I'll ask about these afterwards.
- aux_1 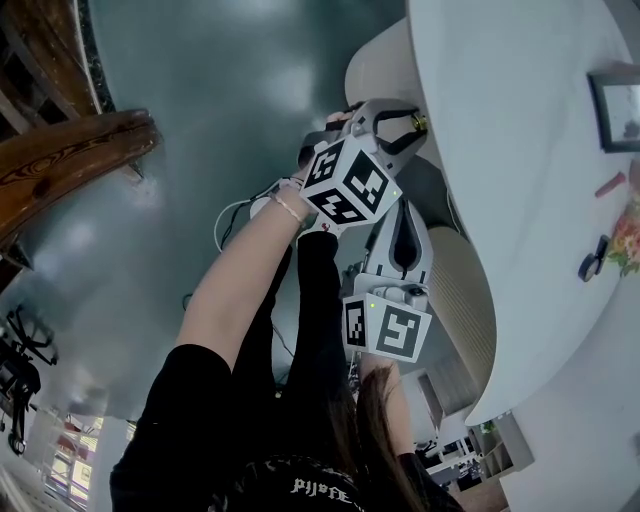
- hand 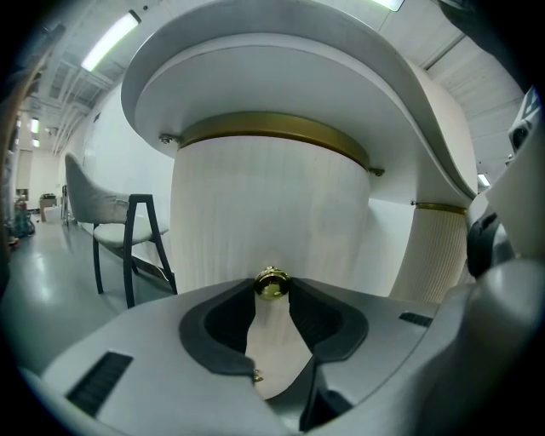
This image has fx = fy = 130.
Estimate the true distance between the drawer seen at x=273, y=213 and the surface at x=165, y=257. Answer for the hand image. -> ~83.8cm
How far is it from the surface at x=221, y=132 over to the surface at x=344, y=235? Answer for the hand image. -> ~13.4cm
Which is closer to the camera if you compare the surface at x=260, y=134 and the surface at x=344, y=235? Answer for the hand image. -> the surface at x=260, y=134
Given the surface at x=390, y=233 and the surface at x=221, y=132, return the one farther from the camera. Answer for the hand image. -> the surface at x=390, y=233
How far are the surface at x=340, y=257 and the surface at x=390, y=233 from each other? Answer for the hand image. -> ~72.6cm
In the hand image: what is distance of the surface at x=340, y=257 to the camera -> ~10.8cm
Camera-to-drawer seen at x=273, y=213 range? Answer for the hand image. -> ~8.8cm
